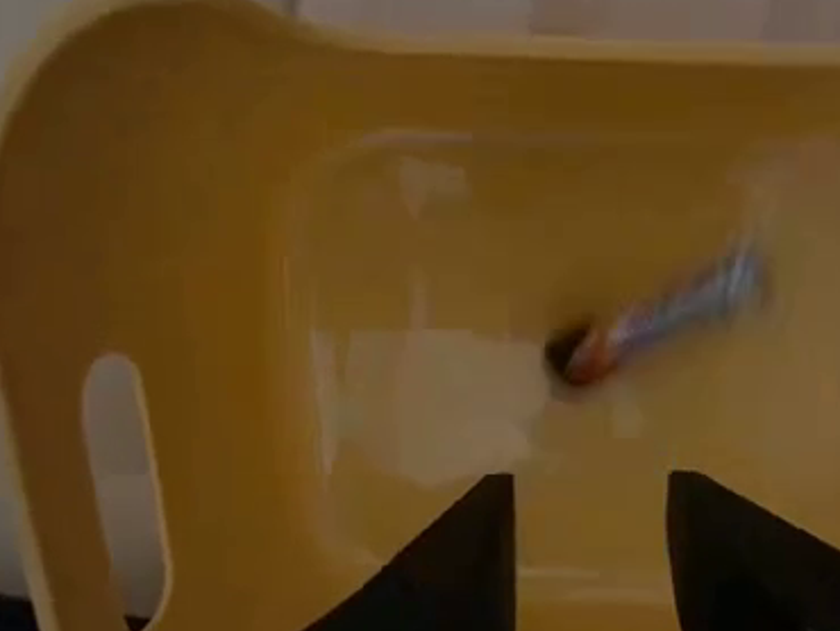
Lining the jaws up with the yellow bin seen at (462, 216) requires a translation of 0.8 inches left and 1.4 inches up.
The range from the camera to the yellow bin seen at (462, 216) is 6.3 inches.
